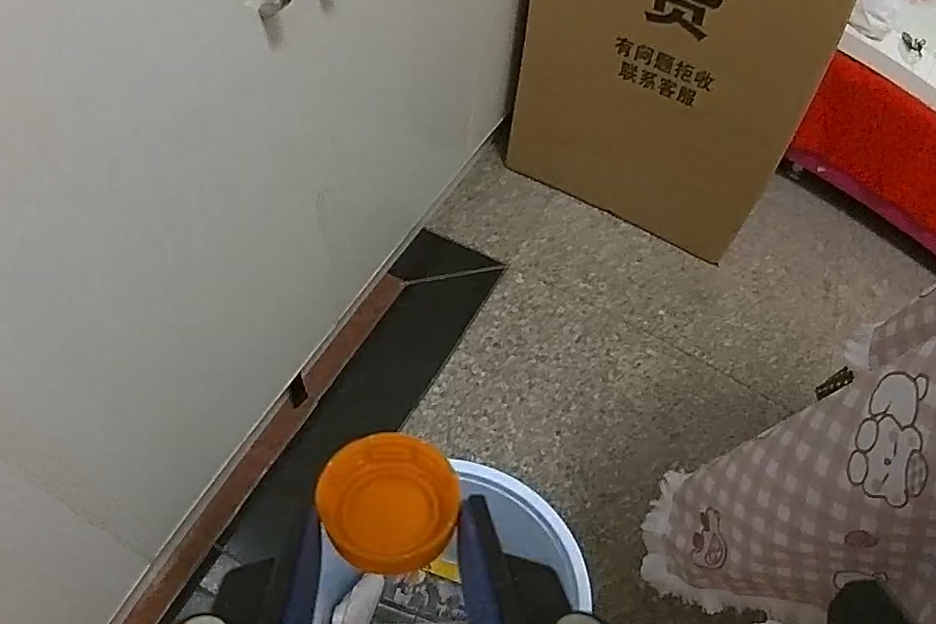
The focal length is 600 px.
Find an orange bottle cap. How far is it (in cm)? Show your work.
Position in the image: (388, 496)
Endpoints: (359, 439), (422, 566)
Apparent size = sqrt((422 - 359)**2 + (566 - 439)**2) = 142 px
True size ~ 3.1 cm
Depth = focal length * true size / apparent size = 600 * 3.1 / 142 = 13.1 cm
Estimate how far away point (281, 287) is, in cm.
59.7
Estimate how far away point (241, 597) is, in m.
0.088
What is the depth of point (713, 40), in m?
0.626
